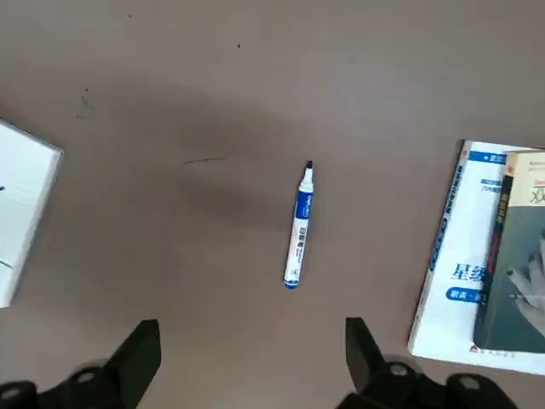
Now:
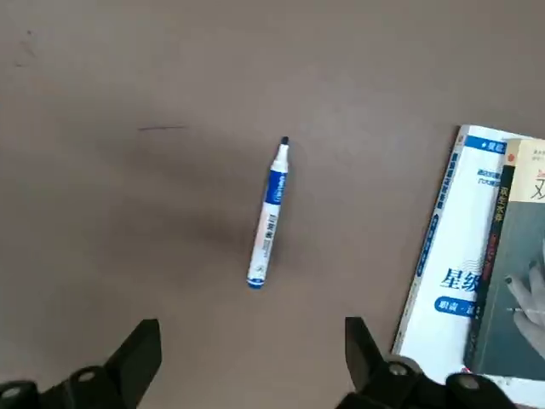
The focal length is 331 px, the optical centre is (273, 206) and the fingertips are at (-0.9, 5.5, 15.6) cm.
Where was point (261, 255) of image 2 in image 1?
[295, 261]
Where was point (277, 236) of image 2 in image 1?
[307, 245]
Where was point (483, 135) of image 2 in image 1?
[484, 150]
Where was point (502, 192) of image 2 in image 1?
[503, 199]
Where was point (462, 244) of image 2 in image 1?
[469, 242]
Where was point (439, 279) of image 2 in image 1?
[450, 273]
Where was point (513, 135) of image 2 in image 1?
[512, 147]
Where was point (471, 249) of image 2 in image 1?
[476, 246]
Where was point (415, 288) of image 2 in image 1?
[429, 280]
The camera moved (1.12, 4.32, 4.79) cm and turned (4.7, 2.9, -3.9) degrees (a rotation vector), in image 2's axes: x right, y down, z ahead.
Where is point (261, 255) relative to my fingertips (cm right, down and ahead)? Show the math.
In image 1: (295, 261)
Lens distortion: small
With the camera's turn undone = (295, 261) rotated by (-4.7, -2.9, 3.9) degrees = (274, 290)
Shift in y = 290 - 255 = 35 px
Pixels from centre = 290 - 206 = 84 px
Depth = (focal length · move down - pixels from centre · move ahead) / shift = (331 · 4.32 - 84 · 4.79) / 35 = (1429.92 - 402.36) / 35 = 1027.56 / 35 = 29.4 cm
Right of the camera = (x - centre x) · depth / focal length = (261 - 273) · 29.4 / 331 = -1.1 cm
Down from the camera = (y - centre y) · depth / focal length = (255 - 206) · 29.4 / 331 = 4.4 cm
Offset = (right, down, depth) - fingertips = (-1.1, 4.4, 29.4) - (-0.9, 5.5, 15.6) = (-0.2, -1.1, 13.8) cm
Is that point where the fingertips would close? no
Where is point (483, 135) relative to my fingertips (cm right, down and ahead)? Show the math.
In image 1: (484, 150)
Lens distortion: small
With the camera's turn undone = (484, 150) rotated by (-4.7, -2.9, 3.9) degrees = (462, 192)
Shift in y = 192 - 135 = 57 px
Pixels from centre = 192 - 206 = -14 px
Depth = (focal length · move down - pixels from centre · move ahead) / shift = (331 · 4.32 - (-14) · 4.79) / 57 = (1429.92 - (-67.06)) / 57 = 1496.98 / 57 = 26.3 cm
Right of the camera ≈ 16.9 cm
Down from the camera ≈ -5.6 cm
Offset = (right, down, depth) - fingertips = (16.9, -5.6, 26.3) - (-0.9, 5.5, 15.6) = (17.8, -11.1, 10.7) cm
Is that point where the fingertips would close? no
